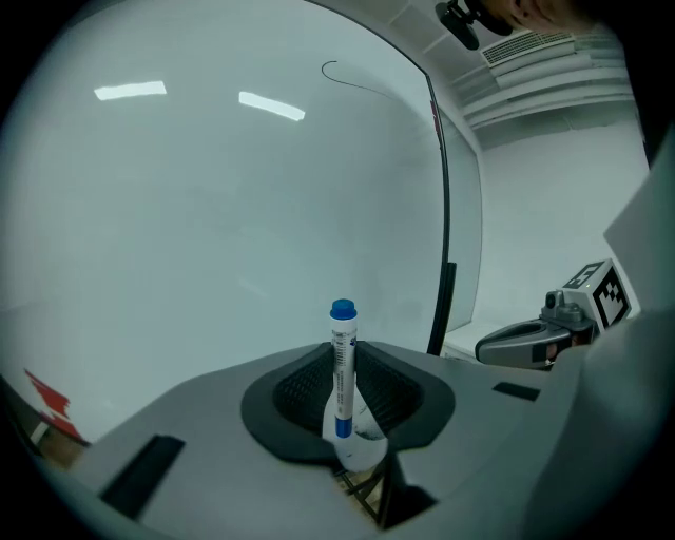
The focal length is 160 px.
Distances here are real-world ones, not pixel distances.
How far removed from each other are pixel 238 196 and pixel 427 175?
28.0cm

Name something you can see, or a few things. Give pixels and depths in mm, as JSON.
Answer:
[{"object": "blue cap", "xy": [343, 309], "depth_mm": 97}]

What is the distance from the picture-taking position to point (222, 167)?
0.318 feet

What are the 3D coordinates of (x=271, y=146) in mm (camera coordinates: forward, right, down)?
(114, -59, -108)

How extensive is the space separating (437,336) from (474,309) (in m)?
1.406

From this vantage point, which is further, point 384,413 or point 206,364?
point 206,364

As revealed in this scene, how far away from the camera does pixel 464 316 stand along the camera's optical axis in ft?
3.470

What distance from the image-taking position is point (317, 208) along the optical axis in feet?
0.460

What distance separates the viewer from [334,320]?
9.8 cm

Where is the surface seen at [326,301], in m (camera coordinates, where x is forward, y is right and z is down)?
(0.151, -0.012, 0.032)

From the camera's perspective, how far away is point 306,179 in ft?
0.434

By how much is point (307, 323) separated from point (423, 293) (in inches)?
7.46

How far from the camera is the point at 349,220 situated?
0.519 feet

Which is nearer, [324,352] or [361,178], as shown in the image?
[324,352]

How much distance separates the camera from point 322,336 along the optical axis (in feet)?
0.497

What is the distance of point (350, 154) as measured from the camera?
0.153 metres

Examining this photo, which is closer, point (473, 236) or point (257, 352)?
point (257, 352)

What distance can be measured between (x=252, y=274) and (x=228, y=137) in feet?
0.392
